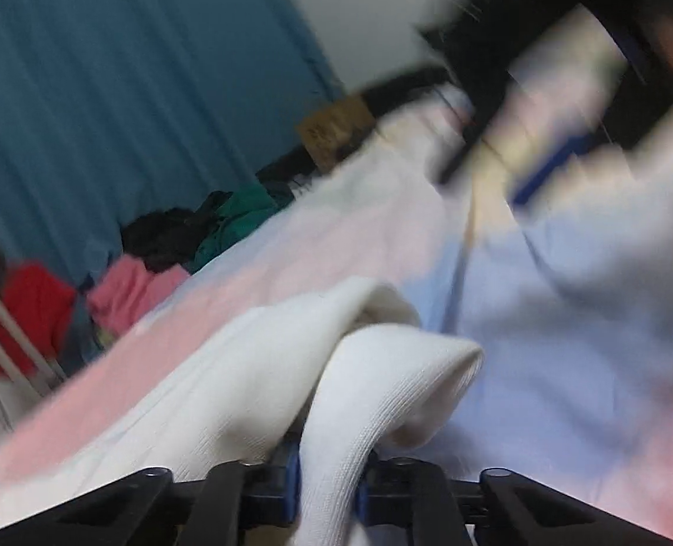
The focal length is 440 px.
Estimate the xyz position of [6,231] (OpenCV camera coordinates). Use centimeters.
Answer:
(-117.4, -19.6, 125.5)

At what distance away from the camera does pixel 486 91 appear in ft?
0.583

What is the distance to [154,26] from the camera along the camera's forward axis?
5.164 ft

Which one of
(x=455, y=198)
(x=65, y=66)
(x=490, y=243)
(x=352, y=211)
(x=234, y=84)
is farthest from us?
(x=234, y=84)

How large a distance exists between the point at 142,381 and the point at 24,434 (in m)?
0.212

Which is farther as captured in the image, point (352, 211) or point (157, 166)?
point (157, 166)

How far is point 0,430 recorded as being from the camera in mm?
1263

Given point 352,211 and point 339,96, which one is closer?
point 352,211

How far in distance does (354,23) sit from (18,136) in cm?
147.0

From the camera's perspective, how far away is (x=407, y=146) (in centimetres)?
78.7

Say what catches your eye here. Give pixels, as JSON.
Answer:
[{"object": "white garment", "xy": [263, 375]}]

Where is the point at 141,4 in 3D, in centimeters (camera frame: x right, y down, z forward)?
(-82.1, -121.6, 152.8)

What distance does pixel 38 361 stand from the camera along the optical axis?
3.619 ft

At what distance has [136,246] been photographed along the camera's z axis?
1.479 metres

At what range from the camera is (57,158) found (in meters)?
1.393

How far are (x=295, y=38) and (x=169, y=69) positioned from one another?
658 mm

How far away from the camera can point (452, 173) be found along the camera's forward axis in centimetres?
20.5

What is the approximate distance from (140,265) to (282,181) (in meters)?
0.721
